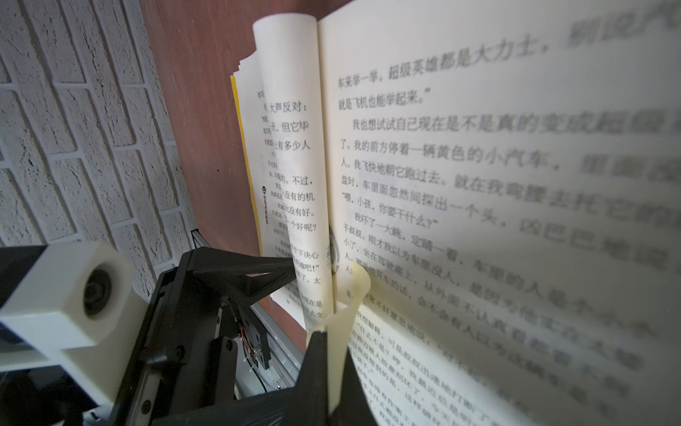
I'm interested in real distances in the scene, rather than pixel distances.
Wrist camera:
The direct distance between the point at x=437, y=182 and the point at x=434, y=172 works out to 3 millimetres.
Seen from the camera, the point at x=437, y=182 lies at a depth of 78 millimetres.
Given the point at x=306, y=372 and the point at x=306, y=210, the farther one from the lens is the point at x=306, y=210.
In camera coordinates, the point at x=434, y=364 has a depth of 107 millimetres.
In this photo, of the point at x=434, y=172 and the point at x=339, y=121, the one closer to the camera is the point at x=434, y=172.
